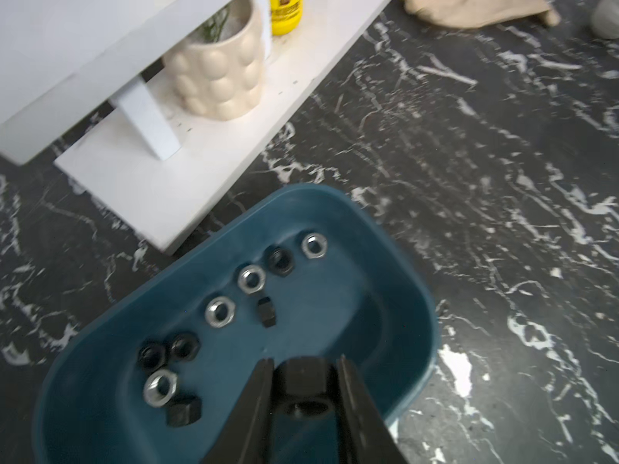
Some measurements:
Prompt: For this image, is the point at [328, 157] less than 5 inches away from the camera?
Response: nope

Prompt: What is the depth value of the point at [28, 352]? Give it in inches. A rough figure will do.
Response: I'd say 9 inches.

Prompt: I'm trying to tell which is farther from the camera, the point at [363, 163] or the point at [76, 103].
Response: The point at [363, 163], I'd say.

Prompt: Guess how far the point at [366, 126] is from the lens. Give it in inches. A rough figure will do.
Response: Looks like 12 inches.

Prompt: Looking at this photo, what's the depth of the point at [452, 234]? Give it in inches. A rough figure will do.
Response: Close to 11 inches.

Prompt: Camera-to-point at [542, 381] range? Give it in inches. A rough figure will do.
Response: Maybe 9 inches.

